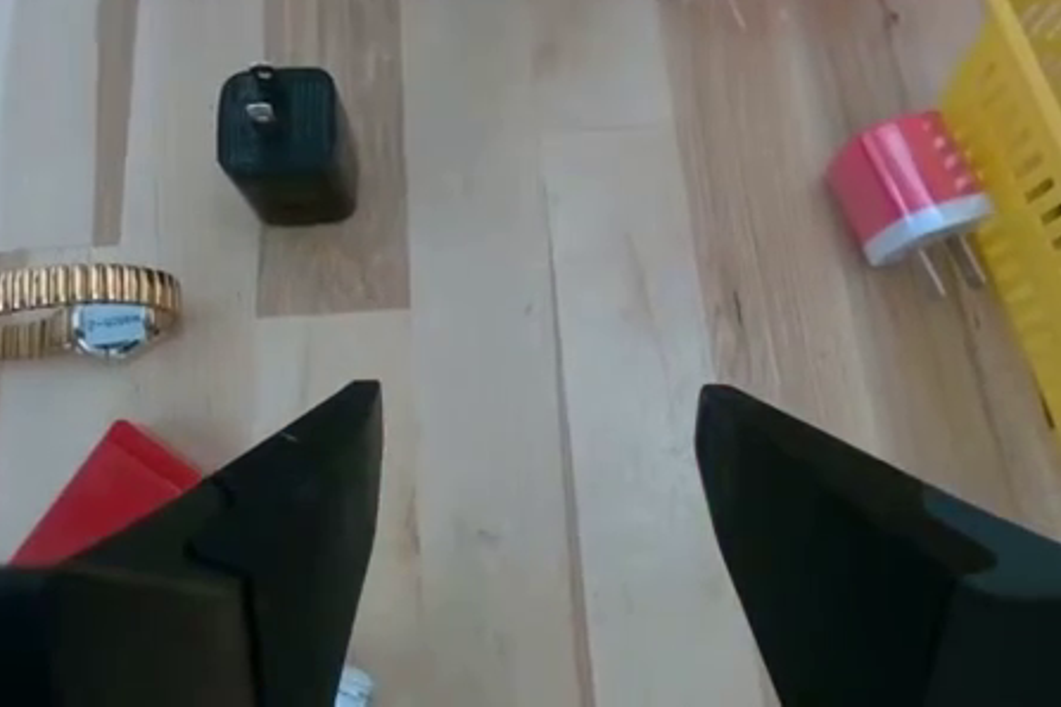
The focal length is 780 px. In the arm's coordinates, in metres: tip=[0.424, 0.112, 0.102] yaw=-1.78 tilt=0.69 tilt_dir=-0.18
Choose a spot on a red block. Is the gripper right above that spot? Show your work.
Red block: pixel (115, 494)
Where the gripper would land: (516, 485)
Offset right in the image ≈ -0.105 m
Offset up in the image ≈ -0.004 m
Image right, in the arm's axes = (cos(yaw), sin(yaw)) = (cos(-1.78), sin(-1.78)) = (-0.208, -0.978)
Image up, in the arm's axes = (-sin(yaw), cos(yaw)) = (0.978, -0.208)
Move = offset right × image right + offset up × image up = -0.105 × (-0.208, -0.978) + (-0.004) × (0.978, -0.208) = (0.018, 0.104) m
New position = tip + move = (0.424, 0.112) + (0.018, 0.104) = (0.442, 0.216) m
Length of the move = √(0.018² + 0.104²) = 0.106 m
Lined up (within 0.02 m)? 0.106 ≥ 0.02, so no
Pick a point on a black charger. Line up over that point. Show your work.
Black charger: pixel (283, 145)
Where the gripper would land: (516, 485)
Offset right in the image ≈ -0.063 m
Offset up in the image ≈ 0.084 m
Image right, in the arm's axes = (cos(yaw), sin(yaw)) = (cos(-1.78), sin(-1.78)) = (-0.208, -0.978)
Image up, in the arm's axes = (-sin(yaw), cos(yaw)) = (0.978, -0.208)
Move = offset right × image right + offset up × image up = -0.063 × (-0.208, -0.978) + 0.084 × (0.978, -0.208) = (0.095, 0.044) m
New position = tip + move = (0.424, 0.112) + (0.095, 0.044) = (0.519, 0.156) m
Length of the move = √(0.095² + 0.044²) = 0.105 m
Lined up before moving (within 0.02 m)? 0.105 ≥ 0.02, so no
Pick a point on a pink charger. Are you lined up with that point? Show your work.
Pink charger: pixel (907, 188)
Where the gripper would land: (516, 485)
Offset right in the image ≈ 0.107 m
Offset up in the image ≈ 0.077 m
Image right, in the arm's axes = (cos(yaw), sin(yaw)) = (cos(-1.78), sin(-1.78)) = (-0.208, -0.978)
Image up, in the arm's axes = (-sin(yaw), cos(yaw)) = (0.978, -0.208)
Move = offset right × image right + offset up × image up = 0.107 × (-0.208, -0.978) + 0.077 × (0.978, -0.208) = (0.053, -0.121) m
New position = tip + move = (0.424, 0.112) + (0.053, -0.121) = (0.477, -0.009) m
Length of the move = √(0.053² + (-0.121)²) = 0.132 m
Lined up (within 0.02 m)? 0.132 ≥ 0.02, so no
